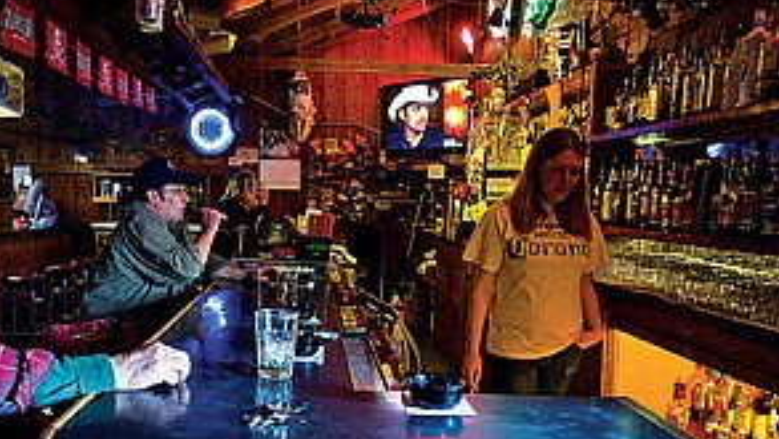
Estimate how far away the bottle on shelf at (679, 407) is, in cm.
357.2
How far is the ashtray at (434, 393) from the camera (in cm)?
153.9
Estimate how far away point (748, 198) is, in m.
3.100
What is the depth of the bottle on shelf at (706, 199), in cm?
341.6
